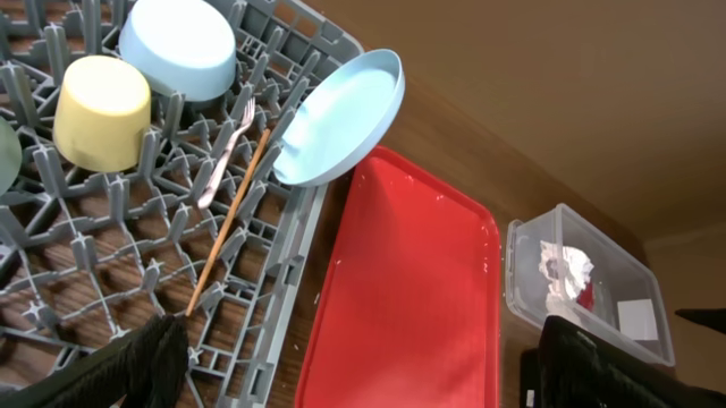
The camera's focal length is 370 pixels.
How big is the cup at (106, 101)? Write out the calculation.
Real span ≈ 9.9 cm
Edge pixels: (91, 169), (116, 59)
Apparent span = √((116 − 91)² + (169 − 59)²) = 113 px
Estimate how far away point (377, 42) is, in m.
0.674
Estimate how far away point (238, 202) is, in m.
0.411
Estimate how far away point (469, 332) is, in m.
0.546
